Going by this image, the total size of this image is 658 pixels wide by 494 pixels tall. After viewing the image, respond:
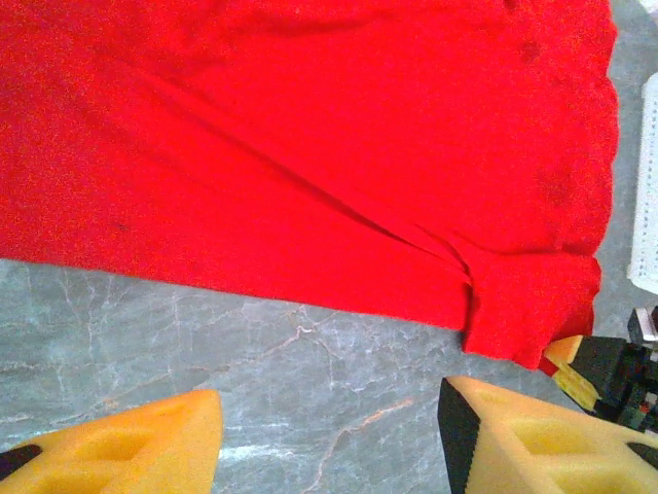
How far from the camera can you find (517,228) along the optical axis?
392mm

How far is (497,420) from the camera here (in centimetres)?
6.4

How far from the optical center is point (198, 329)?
24.9 cm

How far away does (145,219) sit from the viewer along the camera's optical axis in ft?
0.742

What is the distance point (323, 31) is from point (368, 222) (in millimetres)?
137

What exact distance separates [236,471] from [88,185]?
203 millimetres

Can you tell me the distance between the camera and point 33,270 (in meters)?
0.203

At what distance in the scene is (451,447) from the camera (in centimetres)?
7.7

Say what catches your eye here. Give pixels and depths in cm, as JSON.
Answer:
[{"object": "cloth", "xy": [308, 154], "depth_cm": 27.6}]

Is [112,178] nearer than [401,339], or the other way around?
[112,178]

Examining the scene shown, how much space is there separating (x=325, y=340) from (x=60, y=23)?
0.244 m

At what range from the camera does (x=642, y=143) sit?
0.525m

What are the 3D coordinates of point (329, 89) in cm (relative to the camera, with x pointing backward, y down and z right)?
(-28.0, -11.0, 0.4)

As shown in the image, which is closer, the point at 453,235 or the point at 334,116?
the point at 334,116

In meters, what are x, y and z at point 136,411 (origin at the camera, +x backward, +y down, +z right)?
(-0.072, 0.029, -0.034)

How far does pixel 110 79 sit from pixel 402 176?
20.7 centimetres

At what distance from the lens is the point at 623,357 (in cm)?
37.8

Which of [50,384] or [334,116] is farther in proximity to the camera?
[334,116]
